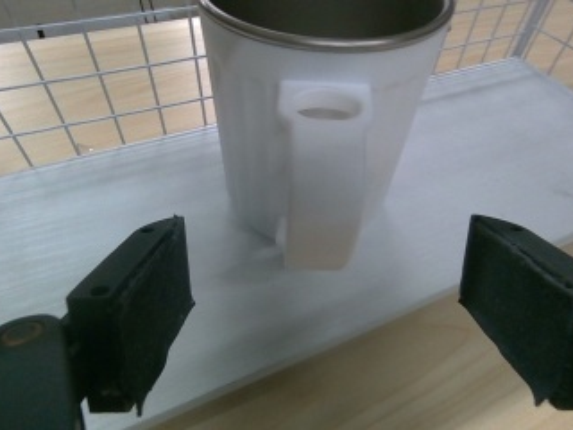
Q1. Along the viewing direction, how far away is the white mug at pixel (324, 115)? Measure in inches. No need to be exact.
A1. about 4 inches

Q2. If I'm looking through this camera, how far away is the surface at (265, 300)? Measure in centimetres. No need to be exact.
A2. about 17 centimetres

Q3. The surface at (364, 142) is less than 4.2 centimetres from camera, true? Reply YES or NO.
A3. NO

